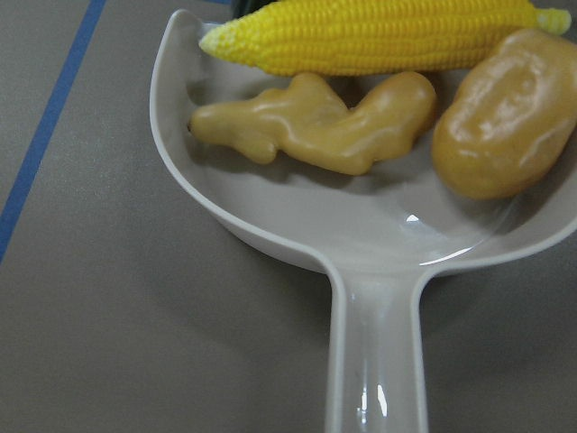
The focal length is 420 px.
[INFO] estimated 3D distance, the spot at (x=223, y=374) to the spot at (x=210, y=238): 0.069m
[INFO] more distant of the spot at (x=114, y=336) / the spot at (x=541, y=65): the spot at (x=114, y=336)
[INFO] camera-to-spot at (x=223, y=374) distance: 0.203m
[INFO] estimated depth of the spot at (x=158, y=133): 0.193m
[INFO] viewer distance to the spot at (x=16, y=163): 0.238m
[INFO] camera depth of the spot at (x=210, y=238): 0.225m
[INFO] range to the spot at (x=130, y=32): 0.270m
